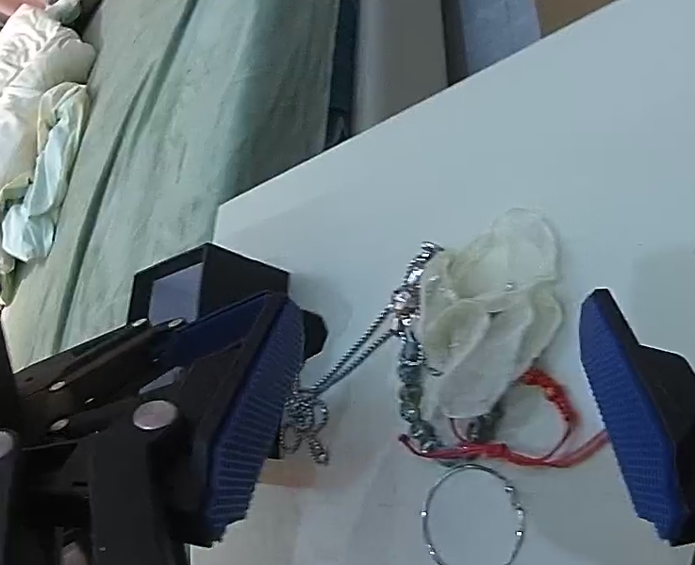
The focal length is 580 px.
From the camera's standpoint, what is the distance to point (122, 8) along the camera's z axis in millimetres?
1203

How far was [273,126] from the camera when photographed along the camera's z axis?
53.9 centimetres

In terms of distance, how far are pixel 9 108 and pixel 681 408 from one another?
134.5 cm

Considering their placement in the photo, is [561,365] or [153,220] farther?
[153,220]

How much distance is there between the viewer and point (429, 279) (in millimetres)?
264

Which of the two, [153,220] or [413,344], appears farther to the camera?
[153,220]

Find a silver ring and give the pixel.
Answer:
[471,523]

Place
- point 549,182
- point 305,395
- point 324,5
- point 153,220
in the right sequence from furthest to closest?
point 324,5 > point 153,220 > point 305,395 > point 549,182

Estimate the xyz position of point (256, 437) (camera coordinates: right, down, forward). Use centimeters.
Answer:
(-1.5, 2.6, 9.2)

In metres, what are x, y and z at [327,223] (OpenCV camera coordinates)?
(-0.012, -0.035, 0.349)

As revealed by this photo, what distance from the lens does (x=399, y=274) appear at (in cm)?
29.3

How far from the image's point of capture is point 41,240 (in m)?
0.989

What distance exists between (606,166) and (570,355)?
0.078m

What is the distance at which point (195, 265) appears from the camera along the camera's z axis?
1.166ft

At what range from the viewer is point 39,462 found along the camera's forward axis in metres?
0.081

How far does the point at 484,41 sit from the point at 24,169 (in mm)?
949

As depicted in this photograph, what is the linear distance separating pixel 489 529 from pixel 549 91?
197 millimetres

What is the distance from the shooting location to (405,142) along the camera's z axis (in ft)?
1.030
